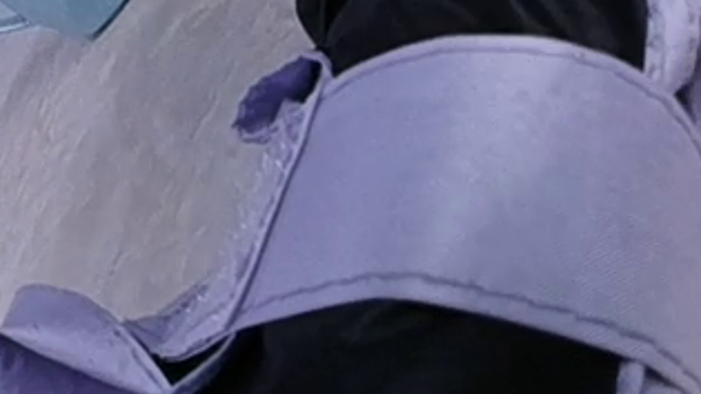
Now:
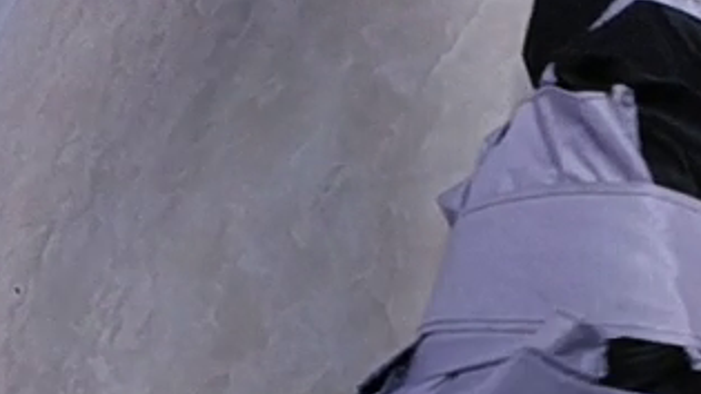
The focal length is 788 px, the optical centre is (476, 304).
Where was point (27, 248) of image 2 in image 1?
out of view
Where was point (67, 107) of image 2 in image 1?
out of view
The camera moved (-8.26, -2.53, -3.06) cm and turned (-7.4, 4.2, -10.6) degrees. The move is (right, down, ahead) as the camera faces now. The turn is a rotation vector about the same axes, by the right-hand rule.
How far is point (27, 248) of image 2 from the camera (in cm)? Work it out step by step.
In image 1: out of view, so can't triangulate
Estimated depth ≈ 34.6 cm
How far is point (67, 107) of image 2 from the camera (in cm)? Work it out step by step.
In image 1: out of view, so can't triangulate
Estimated depth ≈ 38.4 cm
